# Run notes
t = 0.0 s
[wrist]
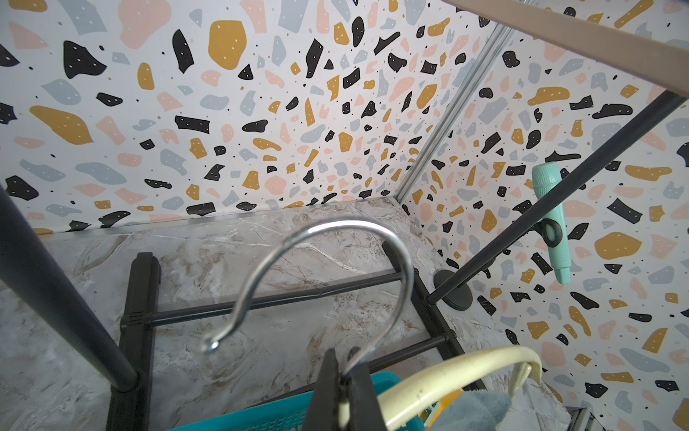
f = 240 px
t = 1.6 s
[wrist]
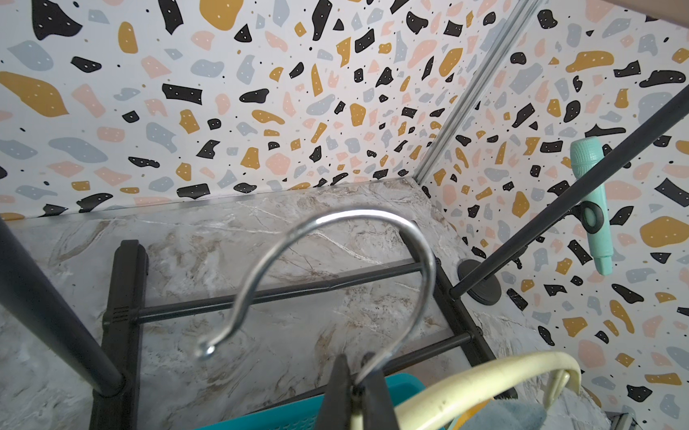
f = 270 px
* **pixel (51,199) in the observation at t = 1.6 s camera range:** 437 millimeters
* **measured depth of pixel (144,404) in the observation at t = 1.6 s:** 336 millimeters
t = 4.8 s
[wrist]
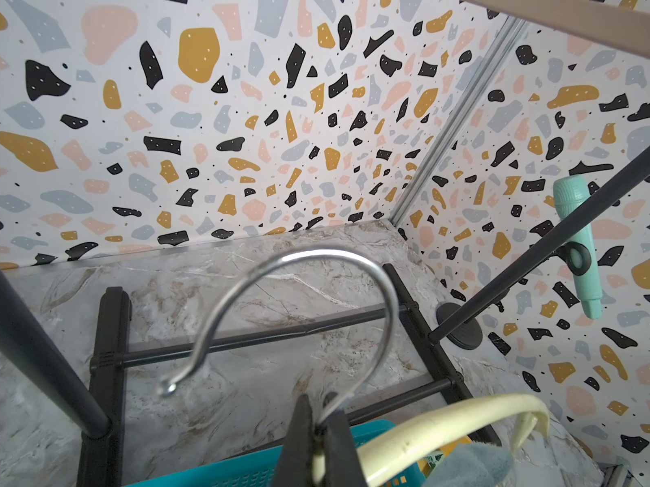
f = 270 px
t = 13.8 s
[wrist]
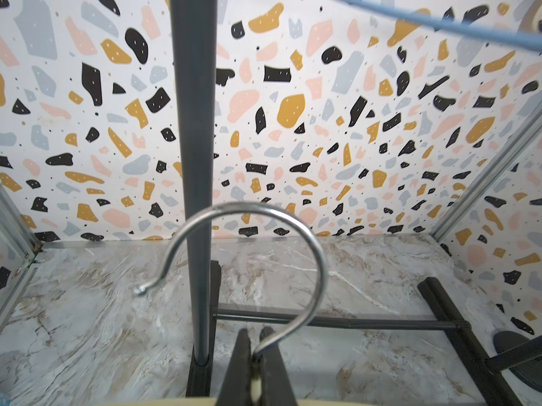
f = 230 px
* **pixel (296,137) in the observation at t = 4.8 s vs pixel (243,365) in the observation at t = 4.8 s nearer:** Pixel (243,365) in the observation at t = 4.8 s
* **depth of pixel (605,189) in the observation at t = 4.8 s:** 352 millimeters
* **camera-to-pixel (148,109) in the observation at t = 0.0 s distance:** 373 millimeters
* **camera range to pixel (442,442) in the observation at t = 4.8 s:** 115 millimeters
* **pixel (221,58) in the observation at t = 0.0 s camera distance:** 375 millimeters
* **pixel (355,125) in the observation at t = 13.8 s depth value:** 529 millimeters
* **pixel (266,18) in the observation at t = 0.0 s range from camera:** 369 millimeters
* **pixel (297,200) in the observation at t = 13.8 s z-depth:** 622 millimeters
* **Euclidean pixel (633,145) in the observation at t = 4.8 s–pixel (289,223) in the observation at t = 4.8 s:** 689 millimeters
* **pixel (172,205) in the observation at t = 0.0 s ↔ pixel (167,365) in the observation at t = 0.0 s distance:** 293 millimeters
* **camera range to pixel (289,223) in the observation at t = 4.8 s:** 705 millimeters
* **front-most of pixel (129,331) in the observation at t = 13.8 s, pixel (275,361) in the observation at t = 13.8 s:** Pixel (275,361) in the observation at t = 13.8 s
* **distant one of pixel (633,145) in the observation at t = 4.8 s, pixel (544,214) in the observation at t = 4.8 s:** Pixel (544,214) in the observation at t = 4.8 s
